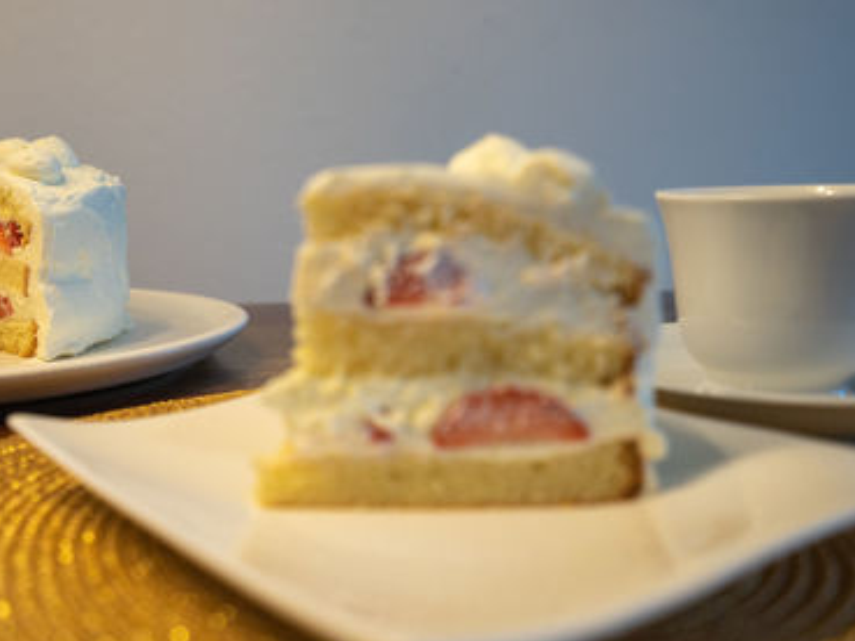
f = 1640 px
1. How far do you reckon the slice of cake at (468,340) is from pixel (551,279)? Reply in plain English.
distance from the slice of cake at (468,340) to pixel (551,279) is roughly 2.3 cm
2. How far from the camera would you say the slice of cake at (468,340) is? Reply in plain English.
The distance from the camera to the slice of cake at (468,340) is 36.3 cm.
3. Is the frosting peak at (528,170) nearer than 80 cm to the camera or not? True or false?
True.
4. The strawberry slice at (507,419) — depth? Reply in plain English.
Relative to the camera, the strawberry slice at (507,419) sits at a depth of 36.4 cm.
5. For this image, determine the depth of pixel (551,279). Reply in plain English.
From the viewpoint of this photo, pixel (551,279) is 35.9 cm away.
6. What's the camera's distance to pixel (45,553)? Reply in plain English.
Seen from the camera, pixel (45,553) lies at a depth of 34.1 cm.
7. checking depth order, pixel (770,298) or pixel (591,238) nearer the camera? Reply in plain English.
Of pixel (770,298) and pixel (591,238), the lower depth value goes to pixel (591,238).
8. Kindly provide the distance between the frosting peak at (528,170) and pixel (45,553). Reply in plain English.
A straight line from the frosting peak at (528,170) to pixel (45,553) would be 13.2 cm long.
